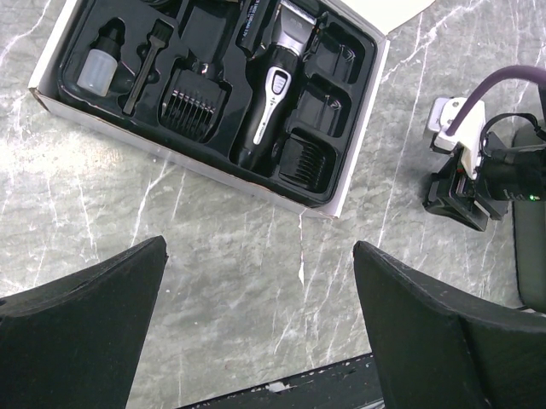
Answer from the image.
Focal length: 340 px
- The brush at 145,64 lands on which side, right or left, if the image is flipped top-to-bottom?
- Left.
- Facing the camera, which way do I nudge the black hair clipper at 273,81 so it gets nearer the brush at 145,64, my right or left?
- Right.
- After swapping the positions of the black hair clipper at 273,81 and the small white bottle at 95,70 in an editor, which side of the small white bottle at 95,70 is the black hair clipper at 273,81 on, right or left?
- Left.
